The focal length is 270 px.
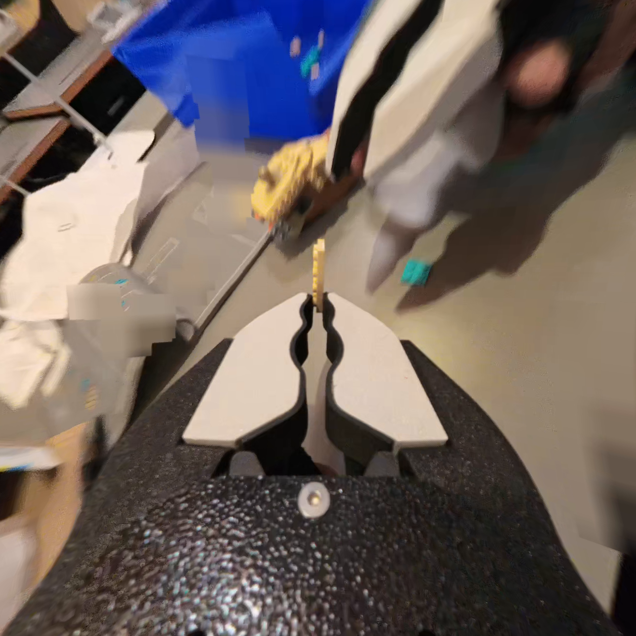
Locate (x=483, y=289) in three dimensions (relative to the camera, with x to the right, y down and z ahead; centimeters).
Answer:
(10.1, -1.7, 16.3)

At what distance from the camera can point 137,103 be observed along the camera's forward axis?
52.8 centimetres

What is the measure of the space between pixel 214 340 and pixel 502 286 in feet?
0.69

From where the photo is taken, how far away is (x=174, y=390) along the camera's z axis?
0.07 meters

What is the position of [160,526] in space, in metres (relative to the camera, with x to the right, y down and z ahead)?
(-0.027, 0.036, 0.045)

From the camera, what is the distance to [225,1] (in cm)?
38.2

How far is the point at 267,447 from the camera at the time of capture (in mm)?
68

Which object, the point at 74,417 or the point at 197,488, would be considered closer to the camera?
the point at 197,488

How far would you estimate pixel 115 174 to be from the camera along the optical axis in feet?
1.14

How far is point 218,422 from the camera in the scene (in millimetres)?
67

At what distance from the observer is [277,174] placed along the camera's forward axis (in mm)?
195

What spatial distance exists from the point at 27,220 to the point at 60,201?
0.06 m

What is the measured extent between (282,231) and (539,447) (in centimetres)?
20.2

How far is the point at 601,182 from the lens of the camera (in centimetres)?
16.5

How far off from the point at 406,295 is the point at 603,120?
0.18m

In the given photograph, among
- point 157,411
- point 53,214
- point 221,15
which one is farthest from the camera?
point 221,15

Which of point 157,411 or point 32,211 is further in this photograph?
point 32,211

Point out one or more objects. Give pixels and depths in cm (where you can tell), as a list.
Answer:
- blue bin (251, 62)
- thin tan Lego plate (318, 272): 12.2 cm
